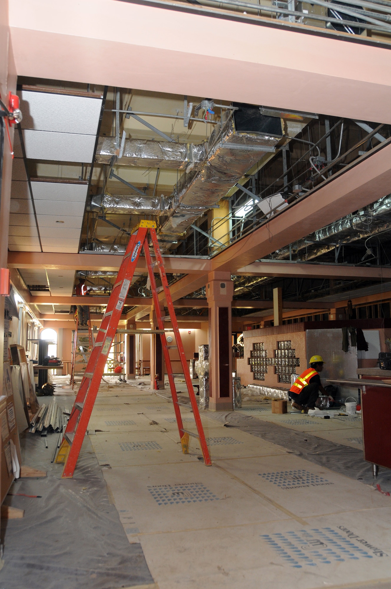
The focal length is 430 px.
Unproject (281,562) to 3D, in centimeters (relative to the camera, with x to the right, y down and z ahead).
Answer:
(49, 152, 246)

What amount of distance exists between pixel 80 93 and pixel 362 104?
2097 mm

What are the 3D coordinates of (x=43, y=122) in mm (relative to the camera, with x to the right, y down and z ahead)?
(-1297, -1471, 3695)

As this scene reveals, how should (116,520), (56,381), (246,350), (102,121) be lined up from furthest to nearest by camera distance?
(56,381) > (246,350) > (102,121) > (116,520)

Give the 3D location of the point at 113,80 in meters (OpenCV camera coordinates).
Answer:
(-0.54, -1.42, 2.88)

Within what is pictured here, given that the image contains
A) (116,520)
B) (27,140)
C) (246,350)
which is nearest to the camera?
(116,520)

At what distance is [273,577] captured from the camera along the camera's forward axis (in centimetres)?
230

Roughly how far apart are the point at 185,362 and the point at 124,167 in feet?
11.5

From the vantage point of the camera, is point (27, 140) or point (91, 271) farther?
point (91, 271)

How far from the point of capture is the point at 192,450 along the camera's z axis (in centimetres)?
520

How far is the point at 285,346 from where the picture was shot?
11352 mm

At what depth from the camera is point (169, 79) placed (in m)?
2.87

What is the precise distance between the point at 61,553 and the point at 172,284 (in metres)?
9.99

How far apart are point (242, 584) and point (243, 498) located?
1310 millimetres

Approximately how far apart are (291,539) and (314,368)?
632cm

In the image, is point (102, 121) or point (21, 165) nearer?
point (21, 165)

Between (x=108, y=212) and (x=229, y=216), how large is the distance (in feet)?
8.31

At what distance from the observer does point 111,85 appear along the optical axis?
2969 millimetres

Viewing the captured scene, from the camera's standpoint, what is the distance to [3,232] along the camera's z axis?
2500 millimetres

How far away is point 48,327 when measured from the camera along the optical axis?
24562 millimetres

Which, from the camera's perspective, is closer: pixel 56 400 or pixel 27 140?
pixel 27 140

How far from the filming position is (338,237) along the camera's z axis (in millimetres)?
7145

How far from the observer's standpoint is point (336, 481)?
13.2 feet
